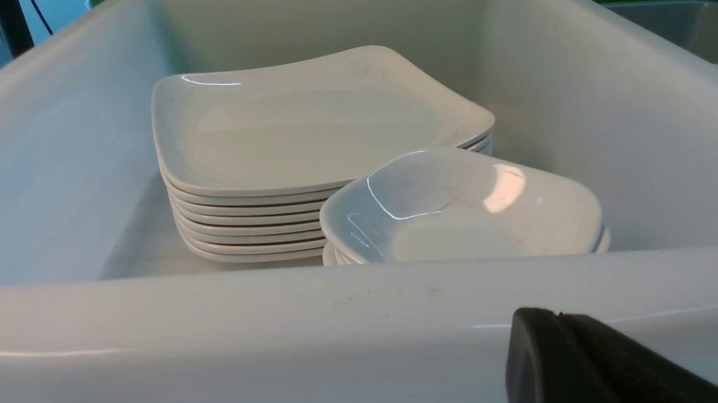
- lens-to-surface at (586,112) distance: 36 cm
- lens-to-surface at (290,90) distance: 49 cm
- lens-to-surface at (218,56) distance: 57 cm
- lens-to-surface at (537,251) distance: 26 cm
- lens-to-surface at (397,242) distance: 28 cm
